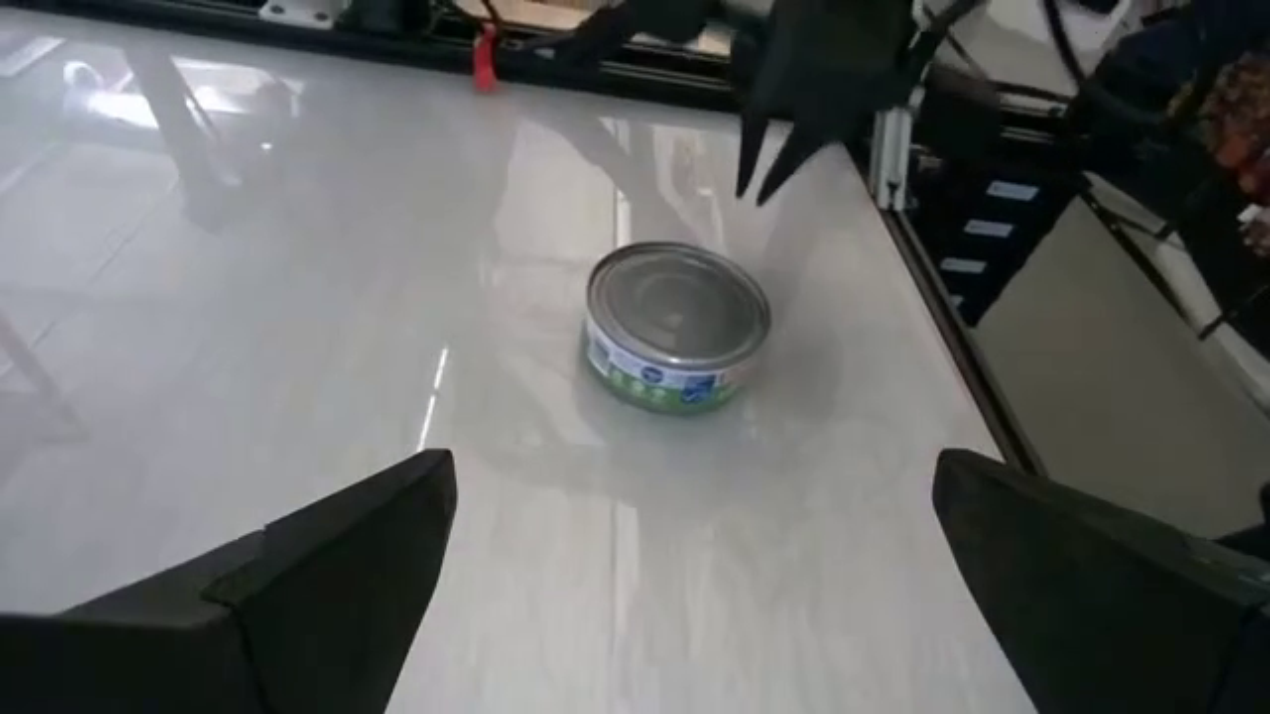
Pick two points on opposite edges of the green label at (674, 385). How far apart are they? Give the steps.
Physical span ≈ 6.5 cm
Edge pixels: (587, 355), (722, 402)
Span in the image = sqrt((722 - 587)^2 + (402 - 355)^2) = 143 px
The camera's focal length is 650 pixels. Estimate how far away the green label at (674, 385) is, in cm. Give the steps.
Distance from the camera = focal length * physical span / span in the image = 650 * 6.5 / 143 = 29.5 cm
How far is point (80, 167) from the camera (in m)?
0.337
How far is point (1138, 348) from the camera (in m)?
1.820
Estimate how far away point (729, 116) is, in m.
0.510
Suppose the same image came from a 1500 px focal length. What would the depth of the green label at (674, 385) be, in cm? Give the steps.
Distance from the camera = focal length * physical span / span in the image = 1500 * 6.5 / 143 = 68.2 cm
